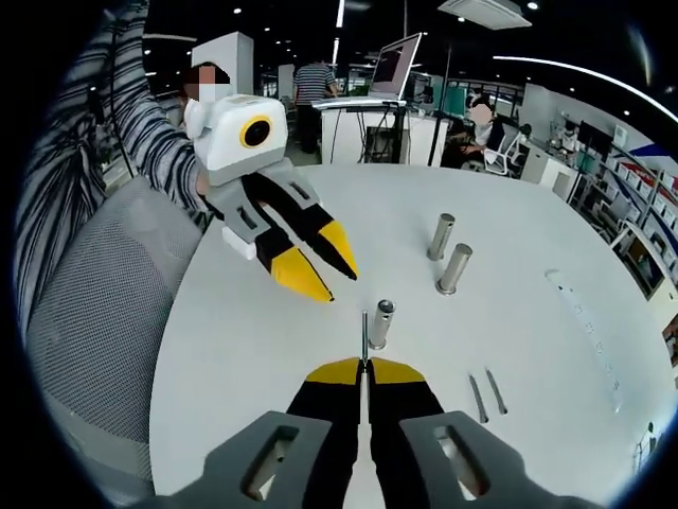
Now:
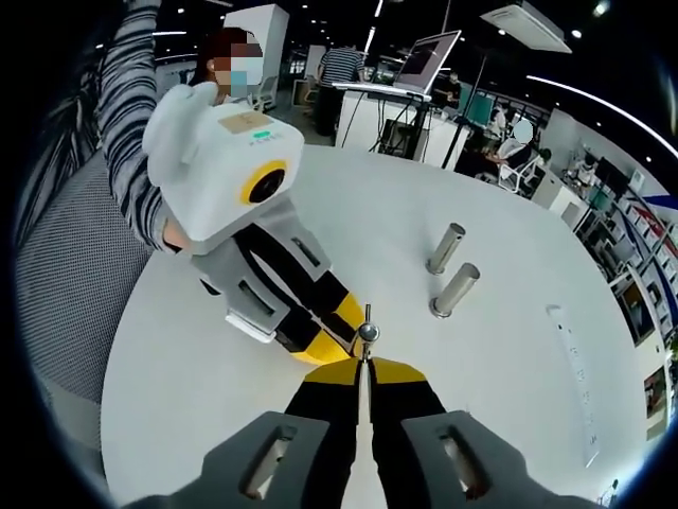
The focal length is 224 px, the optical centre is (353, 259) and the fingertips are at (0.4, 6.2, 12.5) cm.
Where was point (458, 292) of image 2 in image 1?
[457, 270]
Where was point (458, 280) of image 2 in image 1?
[455, 260]
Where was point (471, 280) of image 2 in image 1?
[466, 257]
